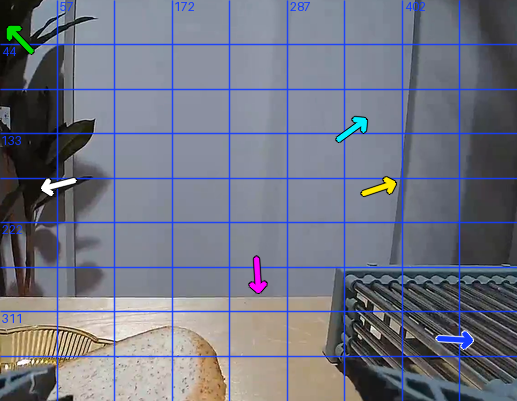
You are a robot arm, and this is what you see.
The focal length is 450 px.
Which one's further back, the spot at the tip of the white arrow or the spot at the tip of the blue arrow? In this photo, of the spot at the tip of the white arrow and the spot at the tip of the blue arrow, the more distant one is the spot at the tip of the white arrow.
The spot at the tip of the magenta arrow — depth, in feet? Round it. In this image, the depth of the spot at the tip of the magenta arrow is roughly 6 ft.
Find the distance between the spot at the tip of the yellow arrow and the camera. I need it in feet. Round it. Along the camera's viewing axis, the spot at the tip of the yellow arrow is 6 ft out.
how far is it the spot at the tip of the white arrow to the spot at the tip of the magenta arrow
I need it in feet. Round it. The distance of the spot at the tip of the white arrow from the spot at the tip of the magenta arrow is about 3 ft.
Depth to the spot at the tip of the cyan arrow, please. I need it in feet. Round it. The range from the camera to the spot at the tip of the cyan arrow is 6 ft.
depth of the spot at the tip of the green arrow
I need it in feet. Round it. The depth of the spot at the tip of the green arrow is 4 ft.
